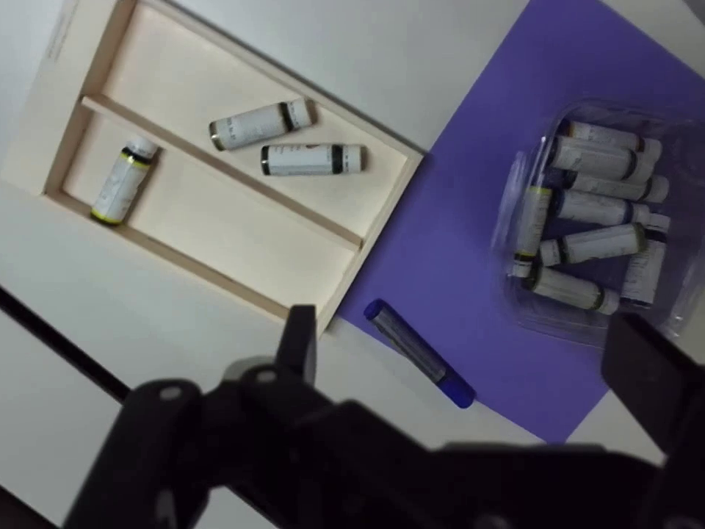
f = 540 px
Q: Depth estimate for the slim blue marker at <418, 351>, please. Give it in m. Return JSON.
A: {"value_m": 0.466}
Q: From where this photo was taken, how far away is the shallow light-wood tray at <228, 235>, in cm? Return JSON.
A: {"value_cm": 46.1}
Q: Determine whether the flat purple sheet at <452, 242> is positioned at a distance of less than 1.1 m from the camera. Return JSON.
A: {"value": true}
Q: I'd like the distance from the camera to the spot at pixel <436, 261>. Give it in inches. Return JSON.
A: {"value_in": 18.2}
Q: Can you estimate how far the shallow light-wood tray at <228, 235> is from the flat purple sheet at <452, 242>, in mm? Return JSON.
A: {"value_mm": 192}
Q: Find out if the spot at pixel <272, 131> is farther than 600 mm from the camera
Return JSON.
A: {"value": false}
